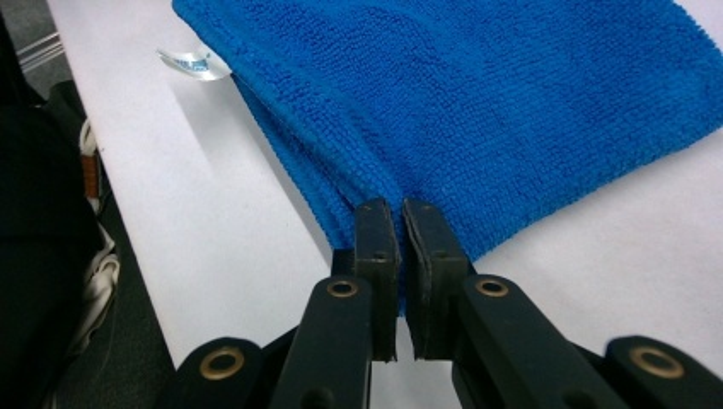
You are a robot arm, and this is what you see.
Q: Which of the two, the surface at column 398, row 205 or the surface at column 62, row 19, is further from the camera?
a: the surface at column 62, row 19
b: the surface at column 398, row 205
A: a
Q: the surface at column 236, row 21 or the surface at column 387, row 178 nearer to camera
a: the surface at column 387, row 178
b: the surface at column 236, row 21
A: a
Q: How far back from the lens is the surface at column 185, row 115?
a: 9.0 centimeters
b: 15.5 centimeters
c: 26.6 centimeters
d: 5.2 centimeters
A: b
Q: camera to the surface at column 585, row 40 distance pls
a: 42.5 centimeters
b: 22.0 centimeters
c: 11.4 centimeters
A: c
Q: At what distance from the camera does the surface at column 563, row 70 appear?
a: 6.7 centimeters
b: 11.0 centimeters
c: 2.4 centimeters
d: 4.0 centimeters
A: b
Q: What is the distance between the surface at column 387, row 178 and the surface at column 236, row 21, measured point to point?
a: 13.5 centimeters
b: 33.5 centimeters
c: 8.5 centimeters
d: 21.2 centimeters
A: c
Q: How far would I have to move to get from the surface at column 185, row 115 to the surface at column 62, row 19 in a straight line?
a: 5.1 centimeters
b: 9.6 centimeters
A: b
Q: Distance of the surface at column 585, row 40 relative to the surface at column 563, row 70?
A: 1.4 centimeters.
